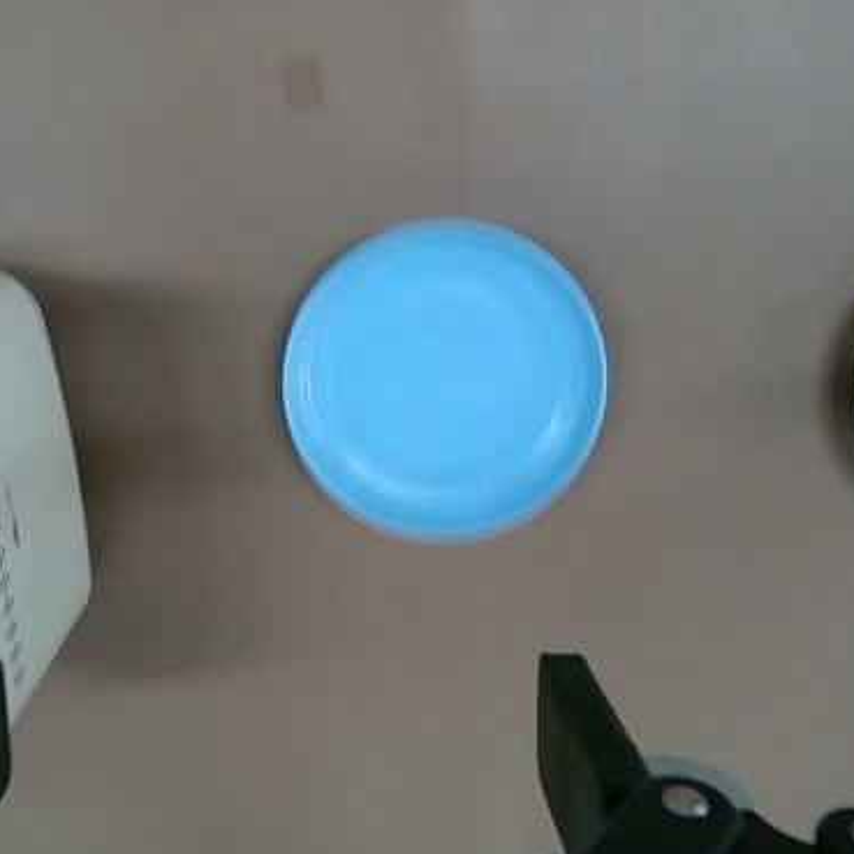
Could you tell me the width of the plate seen at (445, 362)? Around 20.0 cm across.
